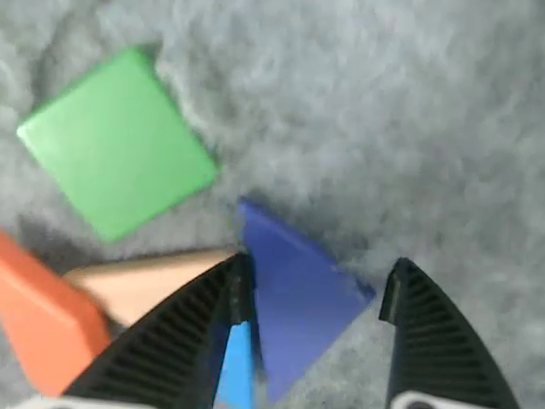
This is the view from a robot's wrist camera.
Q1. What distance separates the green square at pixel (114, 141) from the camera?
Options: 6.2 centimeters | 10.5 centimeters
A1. 10.5 centimeters

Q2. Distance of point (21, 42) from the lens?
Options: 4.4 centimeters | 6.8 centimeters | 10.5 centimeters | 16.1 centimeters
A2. 10.5 centimeters

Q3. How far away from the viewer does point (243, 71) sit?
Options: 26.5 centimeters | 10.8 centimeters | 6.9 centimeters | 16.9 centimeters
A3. 10.8 centimeters

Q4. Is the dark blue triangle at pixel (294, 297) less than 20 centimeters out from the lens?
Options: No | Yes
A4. Yes

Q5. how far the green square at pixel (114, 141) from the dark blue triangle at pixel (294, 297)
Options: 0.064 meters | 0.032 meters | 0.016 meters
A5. 0.064 meters

